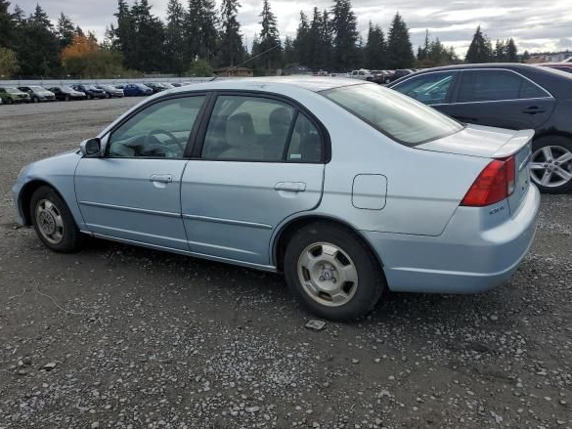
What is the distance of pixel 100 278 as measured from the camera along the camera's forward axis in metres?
4.31

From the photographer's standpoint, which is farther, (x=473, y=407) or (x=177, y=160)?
(x=177, y=160)

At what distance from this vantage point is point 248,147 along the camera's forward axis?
357 cm

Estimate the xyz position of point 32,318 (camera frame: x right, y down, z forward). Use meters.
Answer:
(-1.83, 0.75, 3.65)

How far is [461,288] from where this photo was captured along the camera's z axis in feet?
9.63

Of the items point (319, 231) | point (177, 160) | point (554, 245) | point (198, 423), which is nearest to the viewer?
point (198, 423)

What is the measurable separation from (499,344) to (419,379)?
25.1 inches

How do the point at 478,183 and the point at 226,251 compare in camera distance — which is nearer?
the point at 478,183

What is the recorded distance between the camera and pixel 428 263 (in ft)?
9.62

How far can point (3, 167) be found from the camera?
9949mm

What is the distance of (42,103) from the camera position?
43.0 metres

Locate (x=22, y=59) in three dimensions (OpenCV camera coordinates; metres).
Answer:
(-40.84, -24.06, 77.77)

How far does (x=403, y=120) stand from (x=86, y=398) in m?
2.62

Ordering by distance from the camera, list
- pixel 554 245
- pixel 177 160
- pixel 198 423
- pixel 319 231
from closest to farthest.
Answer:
pixel 198 423 < pixel 319 231 < pixel 177 160 < pixel 554 245

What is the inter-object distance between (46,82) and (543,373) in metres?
62.1

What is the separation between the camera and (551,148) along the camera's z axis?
6.25 meters

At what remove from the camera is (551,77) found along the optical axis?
6.30 meters

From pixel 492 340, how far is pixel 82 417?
2382 millimetres

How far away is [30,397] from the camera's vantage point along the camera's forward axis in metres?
2.78

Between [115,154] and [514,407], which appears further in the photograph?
[115,154]

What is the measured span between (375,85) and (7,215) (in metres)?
4.90

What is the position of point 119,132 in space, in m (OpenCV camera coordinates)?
(-1.41, -0.70, 4.27)

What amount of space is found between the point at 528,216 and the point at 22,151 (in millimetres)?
11945
